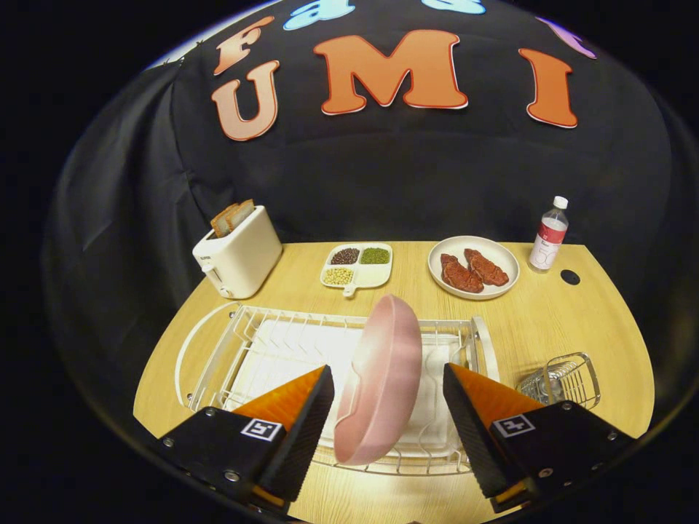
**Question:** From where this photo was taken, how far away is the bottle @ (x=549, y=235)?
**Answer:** Approximately 13.7 inches

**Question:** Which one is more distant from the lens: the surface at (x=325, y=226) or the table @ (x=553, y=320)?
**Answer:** The surface at (x=325, y=226)

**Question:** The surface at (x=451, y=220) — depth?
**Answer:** Approximately 22.5 inches

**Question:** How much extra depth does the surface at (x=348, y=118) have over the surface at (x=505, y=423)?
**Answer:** Approximately 16.2 inches

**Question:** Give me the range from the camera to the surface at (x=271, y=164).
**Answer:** Approximately 23.8 inches

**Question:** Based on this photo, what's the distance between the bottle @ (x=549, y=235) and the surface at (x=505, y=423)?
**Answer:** Approximately 18.4 inches

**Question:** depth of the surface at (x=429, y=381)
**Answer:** Approximately 10.7 inches

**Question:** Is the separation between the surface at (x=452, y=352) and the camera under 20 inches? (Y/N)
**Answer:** Y

